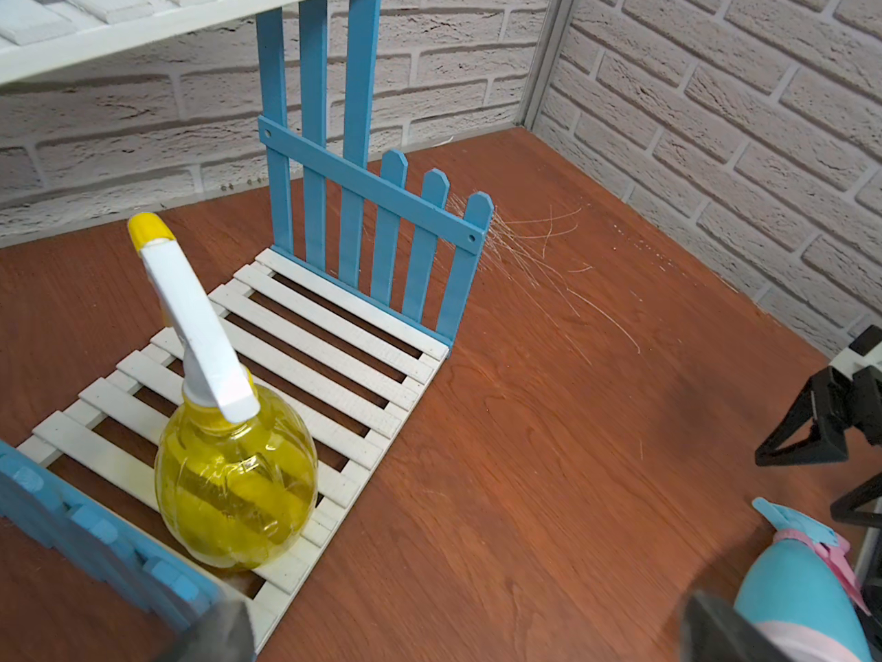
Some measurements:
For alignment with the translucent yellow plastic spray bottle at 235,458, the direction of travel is left.
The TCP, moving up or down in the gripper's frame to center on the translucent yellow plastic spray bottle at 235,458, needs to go 6.1 centimetres down.
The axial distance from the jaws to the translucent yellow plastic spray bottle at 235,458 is 12.3 centimetres.
